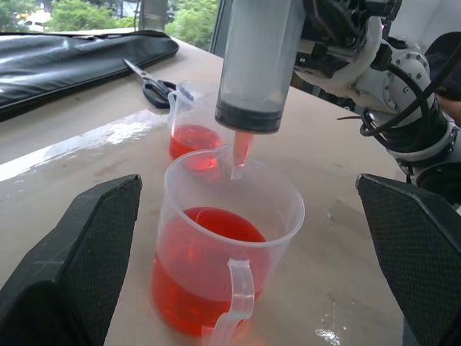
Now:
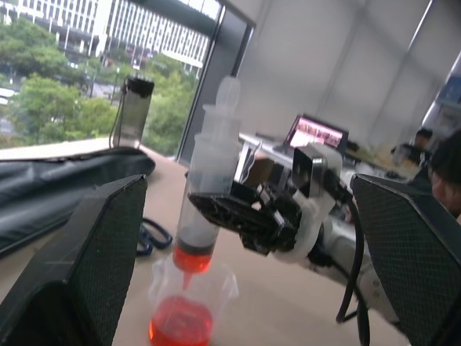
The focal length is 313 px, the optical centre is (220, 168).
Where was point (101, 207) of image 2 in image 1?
on the gripper
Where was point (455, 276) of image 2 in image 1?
on the gripper
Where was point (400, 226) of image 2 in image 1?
on the gripper
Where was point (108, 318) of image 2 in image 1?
on the gripper
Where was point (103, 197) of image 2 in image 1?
on the gripper
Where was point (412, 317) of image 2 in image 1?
on the gripper
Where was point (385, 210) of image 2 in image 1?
on the gripper
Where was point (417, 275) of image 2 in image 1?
on the gripper
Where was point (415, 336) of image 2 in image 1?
on the gripper
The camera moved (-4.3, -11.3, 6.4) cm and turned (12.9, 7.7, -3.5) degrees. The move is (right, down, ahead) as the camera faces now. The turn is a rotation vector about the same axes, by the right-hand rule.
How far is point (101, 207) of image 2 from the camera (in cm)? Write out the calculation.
Same point in image 1: it moves with the camera, so can't triangulate
Depth ≈ 7.2 cm
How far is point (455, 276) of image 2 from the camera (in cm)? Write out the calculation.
Same point in image 1: it moves with the camera, so can't triangulate
Depth ≈ 6.0 cm
